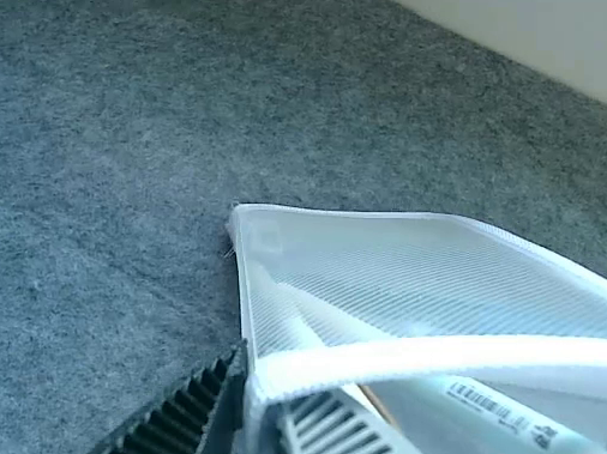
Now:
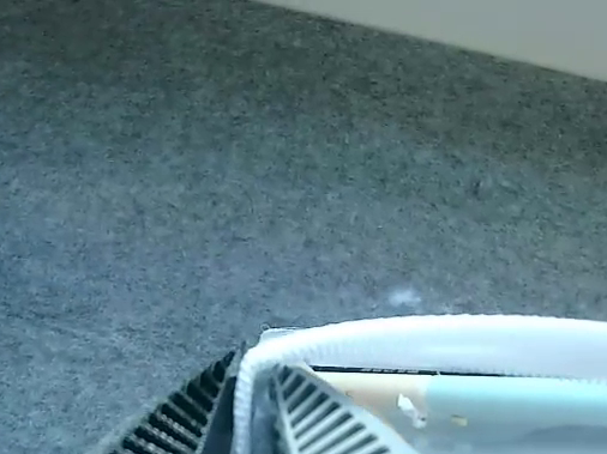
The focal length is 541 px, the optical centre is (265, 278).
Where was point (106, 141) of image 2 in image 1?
[245, 117]
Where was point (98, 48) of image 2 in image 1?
[259, 25]
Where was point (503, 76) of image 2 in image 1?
out of view
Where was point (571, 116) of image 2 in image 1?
out of view
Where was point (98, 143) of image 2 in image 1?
[239, 117]
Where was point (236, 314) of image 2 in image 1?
hidden
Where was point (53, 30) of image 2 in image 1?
out of view
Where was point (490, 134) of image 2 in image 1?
out of view
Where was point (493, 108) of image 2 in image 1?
out of view
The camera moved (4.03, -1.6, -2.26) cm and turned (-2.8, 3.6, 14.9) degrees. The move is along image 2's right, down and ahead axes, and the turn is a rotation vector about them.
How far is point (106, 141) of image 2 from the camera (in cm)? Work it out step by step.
Same point in image 1: (245, 117)
Lens distortion: small
Corrected for the turn = (245, 117) rotated by (2.8, -3.6, -14.9) degrees = (165, 102)
Parallax in x = 165 - 106 = 59 px
Pixels from centre = 165 - 265 = -100 px
Depth = (focal length * move right - pixels from centre * move ahead) / parallax = (541 * 4.03 - (-100) * (-2.26)) / 59 = (2180.23 - 226) / 59 = 1954.23 / 59 = 33.1 cm
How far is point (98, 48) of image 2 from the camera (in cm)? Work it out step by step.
Same point in image 1: (259, 25)
Lens distortion: small
Corrected for the turn = (259, 25) rotated by (2.8, -3.6, -14.9) degrees = (154, 5)
Parallax in x = 154 - 98 = 56 px
Pixels from centre = 154 - 265 = -111 px
Depth = (focal length * move right - pixels from centre * move ahead) / parallax = (541 * 4.03 - (-111) * (-2.26)) / 56 = (2180.23 - 250.86) / 56 = 1929.37 / 56 = 34.5 cm
